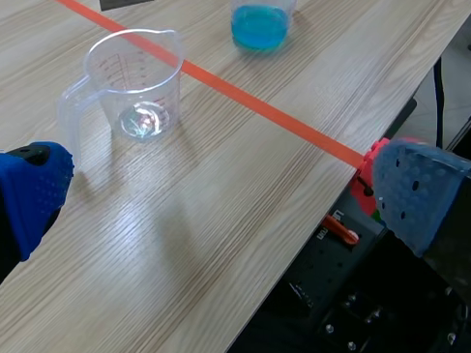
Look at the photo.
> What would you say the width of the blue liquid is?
71 millimetres
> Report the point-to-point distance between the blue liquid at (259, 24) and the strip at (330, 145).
179 millimetres
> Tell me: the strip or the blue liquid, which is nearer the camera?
the strip
